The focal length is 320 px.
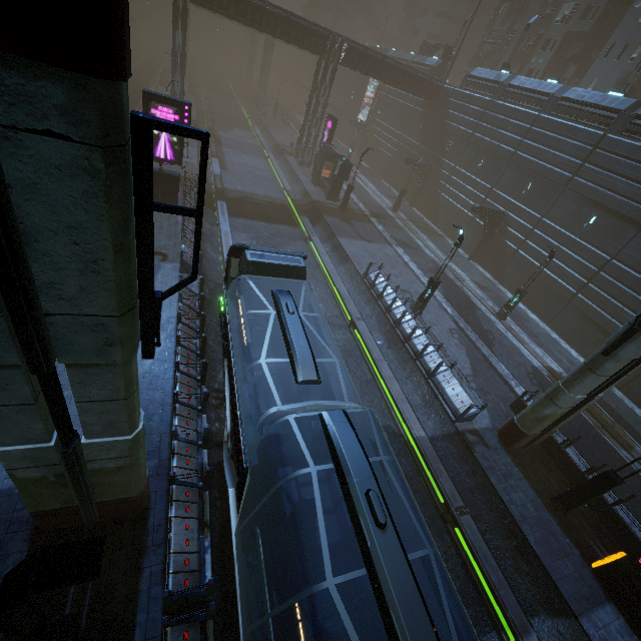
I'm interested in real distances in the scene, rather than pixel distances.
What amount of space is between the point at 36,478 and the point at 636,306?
2837 cm

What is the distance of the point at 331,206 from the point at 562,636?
95.6 ft

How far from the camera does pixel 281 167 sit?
3738 centimetres

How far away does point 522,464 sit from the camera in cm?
1314

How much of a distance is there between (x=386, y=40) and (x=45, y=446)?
93910mm

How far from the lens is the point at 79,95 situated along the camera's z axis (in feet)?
8.48

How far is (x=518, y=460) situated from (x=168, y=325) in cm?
1537

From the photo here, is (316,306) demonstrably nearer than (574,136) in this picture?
Yes

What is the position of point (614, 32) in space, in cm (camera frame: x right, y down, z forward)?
(3035, -2973, 3309)

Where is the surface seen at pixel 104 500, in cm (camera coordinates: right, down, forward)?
(-472, 393, 700)

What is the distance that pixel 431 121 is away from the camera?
36.8 metres

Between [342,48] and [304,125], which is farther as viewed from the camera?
[304,125]

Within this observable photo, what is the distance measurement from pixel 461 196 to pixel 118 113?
116 feet

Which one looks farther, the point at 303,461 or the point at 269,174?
the point at 269,174

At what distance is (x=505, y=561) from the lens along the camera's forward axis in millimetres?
10734

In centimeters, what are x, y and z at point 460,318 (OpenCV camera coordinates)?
(915, -10, 2098)

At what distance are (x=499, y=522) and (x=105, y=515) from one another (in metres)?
12.3

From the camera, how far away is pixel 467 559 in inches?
413

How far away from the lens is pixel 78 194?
3043mm

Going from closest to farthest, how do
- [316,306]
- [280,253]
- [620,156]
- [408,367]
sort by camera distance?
[280,253]
[408,367]
[316,306]
[620,156]

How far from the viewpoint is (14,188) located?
2.88 m

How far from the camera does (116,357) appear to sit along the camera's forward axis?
4.47m

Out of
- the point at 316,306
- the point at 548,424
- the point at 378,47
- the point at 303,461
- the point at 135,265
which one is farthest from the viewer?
the point at 378,47
